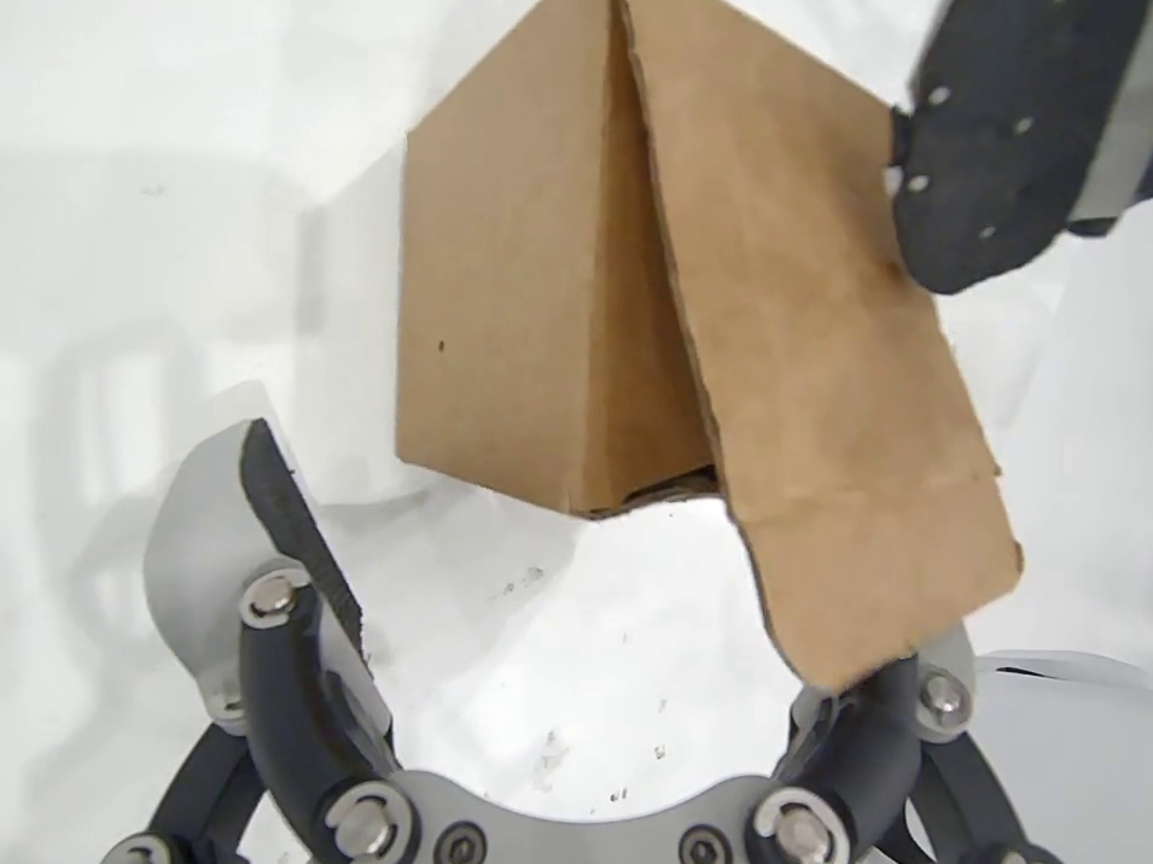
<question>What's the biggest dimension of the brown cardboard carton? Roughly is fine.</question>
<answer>14cm</answer>
